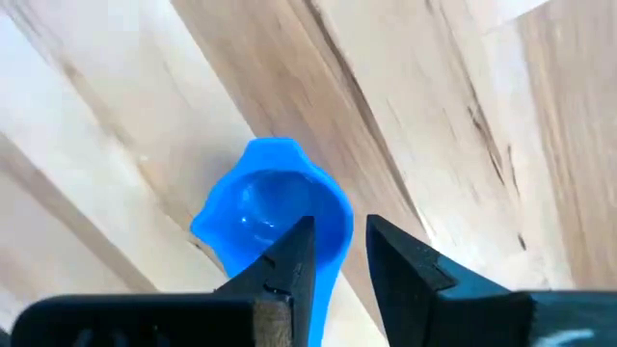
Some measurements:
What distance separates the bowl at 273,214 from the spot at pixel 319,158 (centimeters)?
I'd say 3.1 centimetres.
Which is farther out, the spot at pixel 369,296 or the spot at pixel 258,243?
It would be the spot at pixel 369,296.
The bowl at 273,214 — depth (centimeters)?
About 13.4 centimetres.
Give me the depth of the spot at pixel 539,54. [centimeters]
It's roughly 11.2 centimetres from the lens.
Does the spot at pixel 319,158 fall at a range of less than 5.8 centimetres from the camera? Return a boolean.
False
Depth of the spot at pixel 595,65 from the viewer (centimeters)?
11.3 centimetres or so.
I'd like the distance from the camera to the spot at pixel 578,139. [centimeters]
I'd estimate 12.5 centimetres.
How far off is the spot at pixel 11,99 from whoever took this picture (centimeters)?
Depth: 12.1 centimetres.
